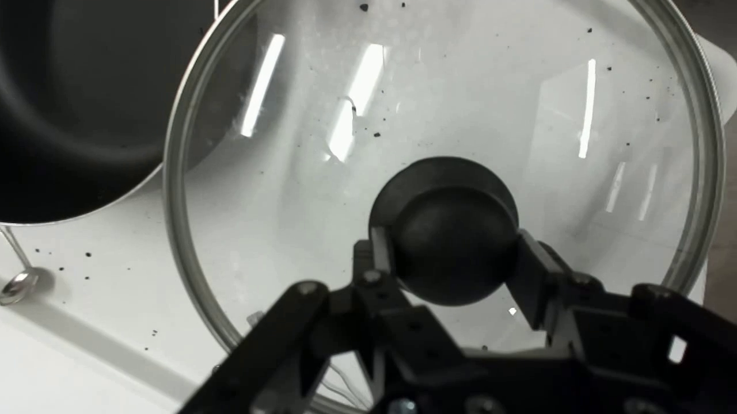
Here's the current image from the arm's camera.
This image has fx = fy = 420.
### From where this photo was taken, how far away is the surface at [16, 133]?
32.9 centimetres.

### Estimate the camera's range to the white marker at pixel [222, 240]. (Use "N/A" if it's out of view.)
N/A

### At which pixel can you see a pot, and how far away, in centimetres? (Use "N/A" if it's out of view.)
[87, 114], 33.2 centimetres

